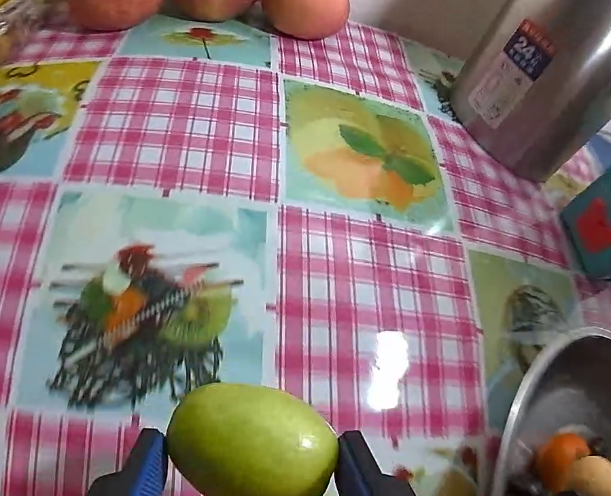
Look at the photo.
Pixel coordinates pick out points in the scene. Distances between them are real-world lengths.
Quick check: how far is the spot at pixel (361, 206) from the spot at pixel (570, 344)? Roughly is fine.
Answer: roughly 0.15 metres
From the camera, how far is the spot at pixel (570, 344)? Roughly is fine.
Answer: roughly 0.21 metres
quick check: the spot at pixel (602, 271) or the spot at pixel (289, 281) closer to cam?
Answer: the spot at pixel (289, 281)
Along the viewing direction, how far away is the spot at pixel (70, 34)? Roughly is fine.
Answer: roughly 0.27 metres
